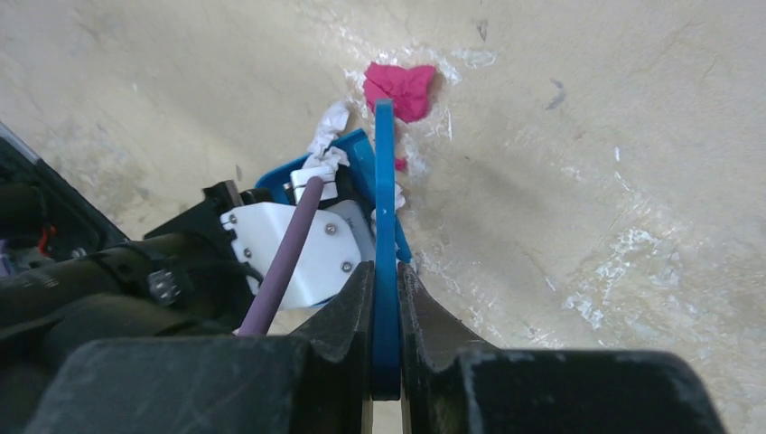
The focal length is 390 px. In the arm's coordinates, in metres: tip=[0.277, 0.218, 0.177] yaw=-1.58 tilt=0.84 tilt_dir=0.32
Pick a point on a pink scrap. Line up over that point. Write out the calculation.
Pink scrap: at (397, 83)
Going straight down, the gripper lands at: (458, 250)
Error right in the picture: about -0.040 m
Error up in the picture: about 0.122 m
Picture right, in the arm's axes = (cos(yaw), sin(yaw)) = (cos(-1.58), sin(-1.58)) = (-0.009, -1.000)
Picture up, in the arm's axes = (-sin(yaw), cos(yaw)) = (1.000, -0.009)
Move = error right * picture right + error up * picture up = -0.040 * (-0.009, -1.000) + 0.122 * (1.000, -0.009) = (0.122, 0.039) m
Goal = tip + move = (0.277, 0.218) + (0.122, 0.039) = (0.399, 0.257) m
Length of the move = sqrt(0.122^2 + 0.039^2) = 0.128 m
Lined up before moving (within 0.02 m)? 0.128 >= 0.02, so no
